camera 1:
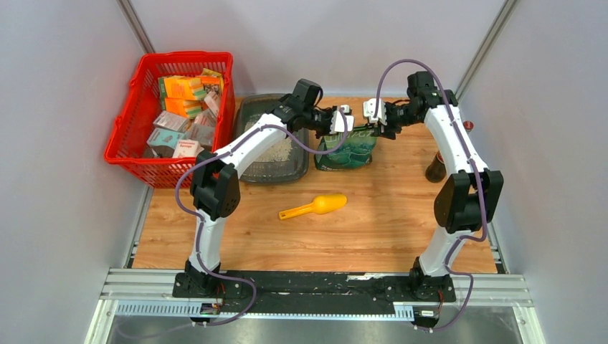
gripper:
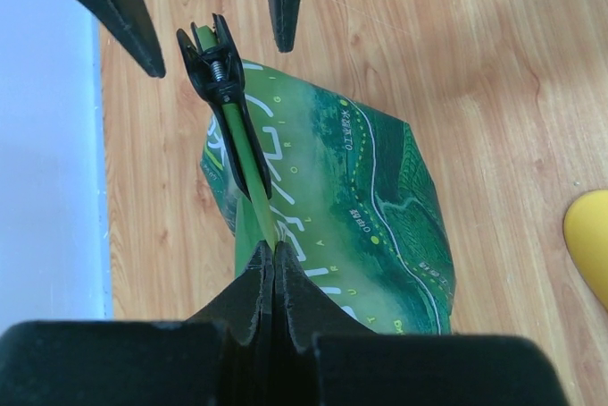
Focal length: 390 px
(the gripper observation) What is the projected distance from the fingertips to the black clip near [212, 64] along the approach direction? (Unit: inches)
Something like 2.6 inches.
